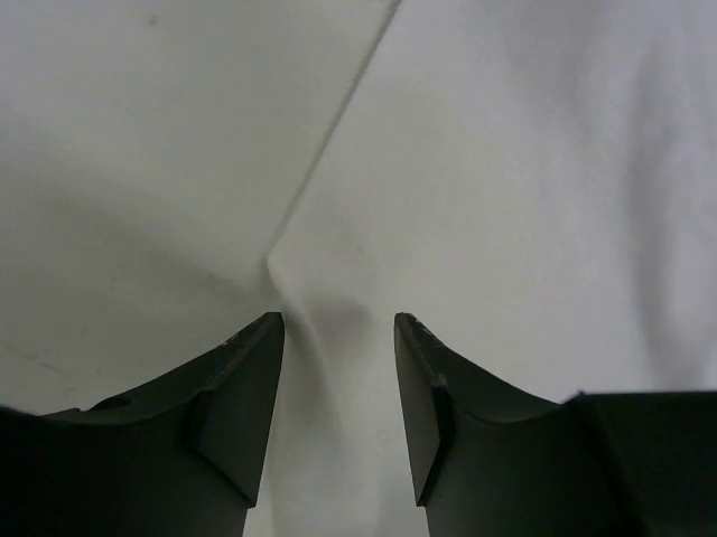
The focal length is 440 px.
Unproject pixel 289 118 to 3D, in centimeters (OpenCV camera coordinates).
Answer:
(-2.2, -5.8, 16.0)

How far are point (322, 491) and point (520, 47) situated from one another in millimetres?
201

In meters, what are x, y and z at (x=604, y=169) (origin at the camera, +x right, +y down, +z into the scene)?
(0.114, -0.047, 0.195)

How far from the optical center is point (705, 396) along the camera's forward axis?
0.033m

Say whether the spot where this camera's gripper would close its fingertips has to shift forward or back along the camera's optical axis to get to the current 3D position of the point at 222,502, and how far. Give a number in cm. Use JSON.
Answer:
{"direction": "back", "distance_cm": 6.4}

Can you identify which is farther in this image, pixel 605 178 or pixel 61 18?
pixel 605 178

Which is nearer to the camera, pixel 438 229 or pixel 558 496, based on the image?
pixel 558 496

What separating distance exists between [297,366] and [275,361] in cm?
3.0

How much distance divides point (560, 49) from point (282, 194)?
13.4 centimetres

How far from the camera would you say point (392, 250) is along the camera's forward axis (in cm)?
17.5

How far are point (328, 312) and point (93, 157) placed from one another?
9.9 centimetres

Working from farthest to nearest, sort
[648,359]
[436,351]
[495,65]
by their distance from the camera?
[648,359], [495,65], [436,351]

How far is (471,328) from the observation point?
186 millimetres

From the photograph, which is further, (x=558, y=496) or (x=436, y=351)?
(x=436, y=351)

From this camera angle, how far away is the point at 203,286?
0.159 m

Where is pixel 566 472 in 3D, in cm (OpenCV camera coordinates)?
(1.9, 1.8, 3.9)

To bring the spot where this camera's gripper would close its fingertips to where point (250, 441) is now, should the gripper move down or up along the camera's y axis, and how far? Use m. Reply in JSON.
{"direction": "down", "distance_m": 0.025}

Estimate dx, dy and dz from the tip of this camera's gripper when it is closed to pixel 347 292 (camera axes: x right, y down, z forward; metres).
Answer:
(0.004, -0.010, 0.022)

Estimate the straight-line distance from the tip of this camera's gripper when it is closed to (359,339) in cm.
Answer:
2.8

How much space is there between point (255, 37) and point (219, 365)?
120 mm

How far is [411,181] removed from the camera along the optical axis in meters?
0.174

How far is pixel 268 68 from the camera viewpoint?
0.514 feet

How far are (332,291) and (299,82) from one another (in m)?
0.079

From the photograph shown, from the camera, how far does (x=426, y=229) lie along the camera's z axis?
17.7 cm

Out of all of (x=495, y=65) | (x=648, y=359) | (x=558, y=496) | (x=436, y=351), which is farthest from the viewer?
(x=648, y=359)

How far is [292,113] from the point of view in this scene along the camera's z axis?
0.526ft

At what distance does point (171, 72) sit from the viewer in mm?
149
